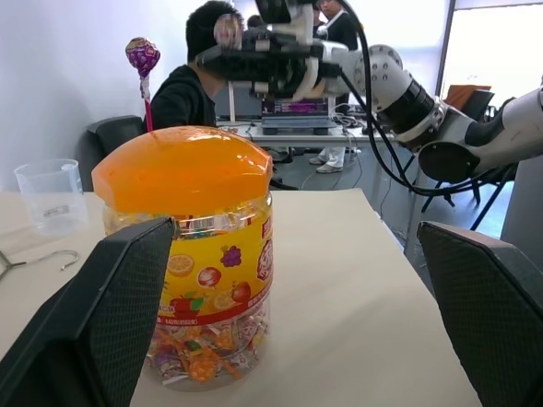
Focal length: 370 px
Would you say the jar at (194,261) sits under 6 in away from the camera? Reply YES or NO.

NO

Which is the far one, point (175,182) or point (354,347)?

point (354,347)

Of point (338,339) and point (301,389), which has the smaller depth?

point (301,389)

